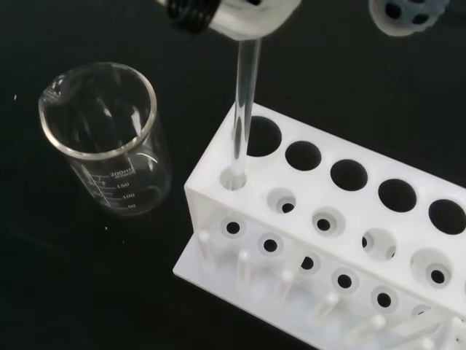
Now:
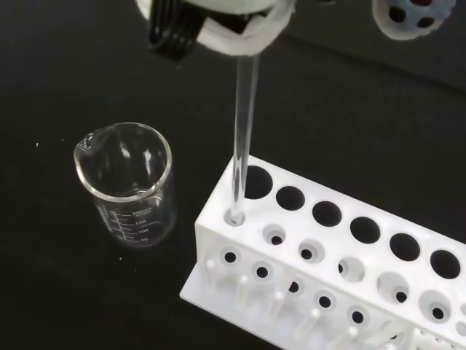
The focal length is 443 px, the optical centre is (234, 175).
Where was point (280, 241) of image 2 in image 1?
[291, 209]
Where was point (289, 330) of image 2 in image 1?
[301, 314]
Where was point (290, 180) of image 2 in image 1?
[304, 133]
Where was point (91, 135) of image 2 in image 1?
[61, 78]
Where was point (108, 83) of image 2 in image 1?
[96, 28]
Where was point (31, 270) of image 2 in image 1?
[4, 240]
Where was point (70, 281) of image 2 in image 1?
[47, 253]
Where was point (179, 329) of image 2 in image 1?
[172, 310]
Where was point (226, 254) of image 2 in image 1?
[229, 224]
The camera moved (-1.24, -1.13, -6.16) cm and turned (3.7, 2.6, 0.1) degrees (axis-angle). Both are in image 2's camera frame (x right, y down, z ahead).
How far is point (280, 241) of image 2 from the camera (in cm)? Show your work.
In image 1: (291, 209)
Lens distortion: small
With the camera's turn undone = (291, 209) rotated by (-3.7, -2.6, -0.1) degrees = (271, 238)
Parallax in x = 271 - 280 = -9 px, too small to triangulate
Depth ≈ 32.0 cm
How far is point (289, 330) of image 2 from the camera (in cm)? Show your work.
In image 1: (301, 314)
Lens distortion: small
With the camera's turn undone = (301, 314) rotated by (-3.7, -2.6, -0.1) degrees = (282, 345)
Parallax in y = 345 - 330 = 15 px
Pixels from centre = 345 - 175 = 170 px
Depth = (focal length · move down - pixels from centre · move ahead) / parallax = (443 · (-1.13) - 170 · (-6.16)) / 15 = (-500.59 - (-1047.2)) / 15 = 546.61 / 15 = 36.4 cm
